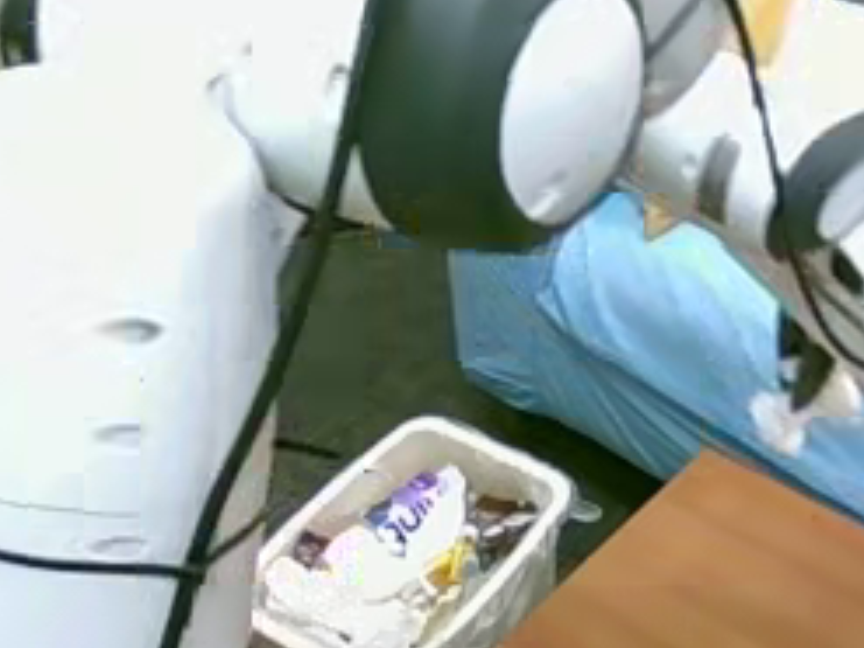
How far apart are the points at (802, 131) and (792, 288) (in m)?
0.226
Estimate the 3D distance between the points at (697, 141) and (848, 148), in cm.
8.3
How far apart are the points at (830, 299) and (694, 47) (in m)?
0.393
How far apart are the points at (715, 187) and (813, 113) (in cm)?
6.5
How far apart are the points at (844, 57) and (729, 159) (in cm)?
8.4
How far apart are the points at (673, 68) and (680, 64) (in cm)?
0.3
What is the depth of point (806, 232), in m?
0.761
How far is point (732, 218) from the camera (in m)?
0.774
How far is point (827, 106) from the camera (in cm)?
74.6
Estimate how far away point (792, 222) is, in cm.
75.4
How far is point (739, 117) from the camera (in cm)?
75.3
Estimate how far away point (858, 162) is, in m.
0.747
